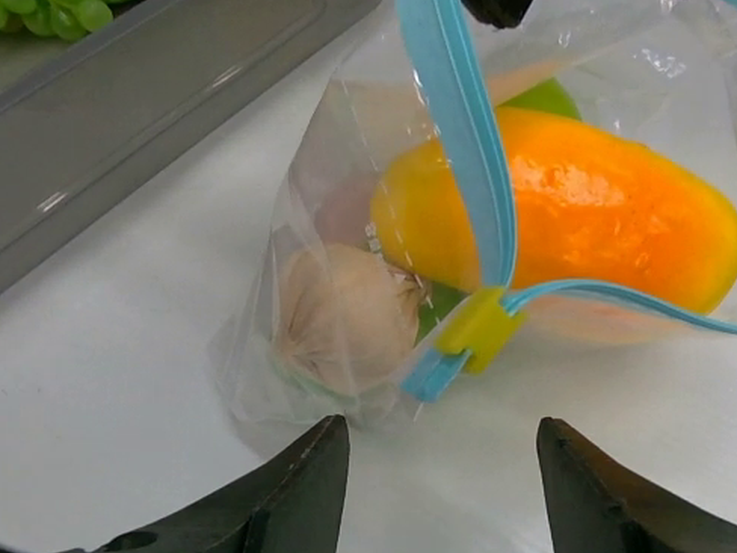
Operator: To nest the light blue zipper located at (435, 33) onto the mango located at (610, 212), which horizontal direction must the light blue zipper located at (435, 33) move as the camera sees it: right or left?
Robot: Right
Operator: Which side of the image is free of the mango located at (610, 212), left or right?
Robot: Left
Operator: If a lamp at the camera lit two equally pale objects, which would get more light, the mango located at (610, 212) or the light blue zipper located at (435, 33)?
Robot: The light blue zipper
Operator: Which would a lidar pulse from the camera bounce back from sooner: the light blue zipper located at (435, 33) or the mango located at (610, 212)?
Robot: The light blue zipper
